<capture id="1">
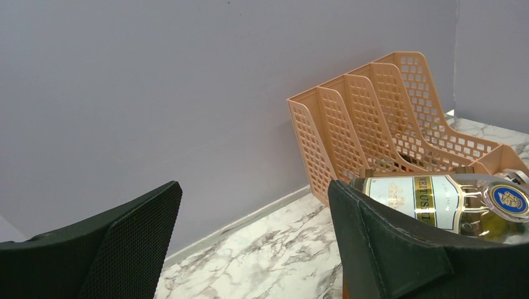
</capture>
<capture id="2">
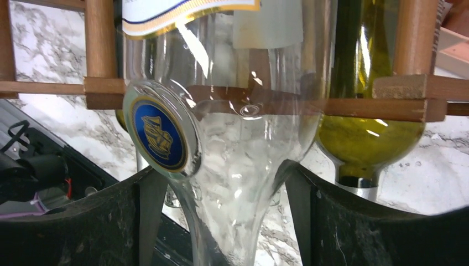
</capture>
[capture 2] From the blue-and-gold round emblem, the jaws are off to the right as seen in the photo.
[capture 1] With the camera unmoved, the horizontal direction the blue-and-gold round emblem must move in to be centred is left.
